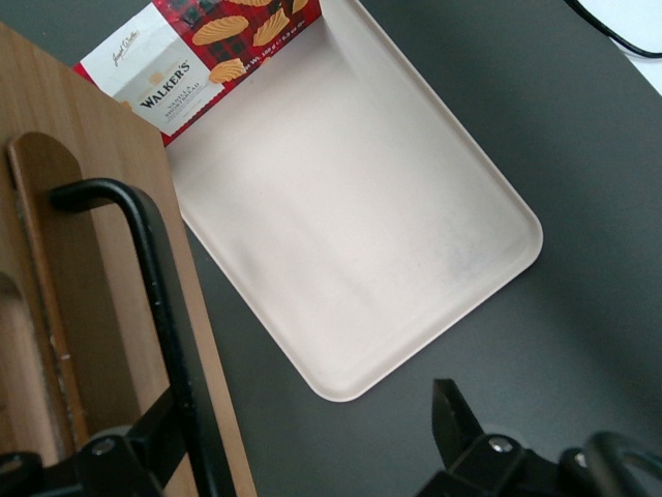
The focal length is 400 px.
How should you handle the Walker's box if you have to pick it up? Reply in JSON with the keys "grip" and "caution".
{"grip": "gentle, on opposite sides", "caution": "avoid crushing the cardboard or what may be inside"}
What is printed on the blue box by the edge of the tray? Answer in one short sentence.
The box is red and white rather than blue, and it says Walker's.
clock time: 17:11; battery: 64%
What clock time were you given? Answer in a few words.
17:11
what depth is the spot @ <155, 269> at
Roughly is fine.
I'd say 13 centimetres.
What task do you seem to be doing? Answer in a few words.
Possibly opening or closing a wooden drawer or box
